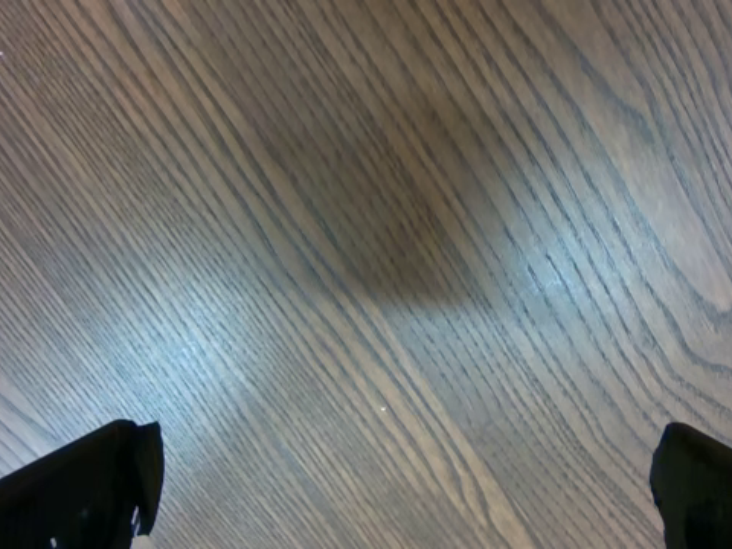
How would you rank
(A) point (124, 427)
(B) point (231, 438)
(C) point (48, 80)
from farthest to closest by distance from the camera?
(B) point (231, 438) → (C) point (48, 80) → (A) point (124, 427)

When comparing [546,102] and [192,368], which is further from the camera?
[192,368]

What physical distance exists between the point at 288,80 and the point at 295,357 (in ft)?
0.367

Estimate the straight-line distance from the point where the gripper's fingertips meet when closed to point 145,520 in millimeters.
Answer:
47

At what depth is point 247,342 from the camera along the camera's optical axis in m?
0.215

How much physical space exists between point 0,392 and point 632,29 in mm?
305

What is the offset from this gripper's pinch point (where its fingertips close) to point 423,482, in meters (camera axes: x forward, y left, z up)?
(0.130, -0.023, -0.061)

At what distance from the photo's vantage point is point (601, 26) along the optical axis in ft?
0.562

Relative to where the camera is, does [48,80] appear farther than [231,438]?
No

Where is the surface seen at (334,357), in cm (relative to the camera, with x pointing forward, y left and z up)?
(21.3, 1.3, -3.6)

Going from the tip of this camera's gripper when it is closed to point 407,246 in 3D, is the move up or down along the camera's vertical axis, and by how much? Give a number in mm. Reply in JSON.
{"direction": "up", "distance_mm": 45}

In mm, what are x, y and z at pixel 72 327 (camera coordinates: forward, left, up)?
(221, 128, -23)

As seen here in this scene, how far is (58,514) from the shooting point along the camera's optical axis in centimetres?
7.2

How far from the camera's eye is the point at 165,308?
0.703 ft

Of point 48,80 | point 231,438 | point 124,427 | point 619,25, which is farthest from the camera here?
point 231,438

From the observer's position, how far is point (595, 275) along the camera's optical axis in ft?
0.635

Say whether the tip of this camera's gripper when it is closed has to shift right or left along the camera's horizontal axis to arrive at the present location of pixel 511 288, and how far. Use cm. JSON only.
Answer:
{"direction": "right", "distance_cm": 5.6}

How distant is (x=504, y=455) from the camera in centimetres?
21.8

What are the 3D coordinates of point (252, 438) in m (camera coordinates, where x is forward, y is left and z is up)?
(0.227, 0.051, -0.075)

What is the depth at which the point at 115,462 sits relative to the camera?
0.276 feet

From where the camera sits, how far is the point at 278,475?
0.231m

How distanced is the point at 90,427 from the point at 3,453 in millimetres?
49

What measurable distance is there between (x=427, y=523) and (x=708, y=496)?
0.178 meters

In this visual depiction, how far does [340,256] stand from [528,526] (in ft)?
0.504

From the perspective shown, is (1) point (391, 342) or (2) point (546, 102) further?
(1) point (391, 342)

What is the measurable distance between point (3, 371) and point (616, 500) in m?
0.285

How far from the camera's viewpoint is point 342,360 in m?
0.213
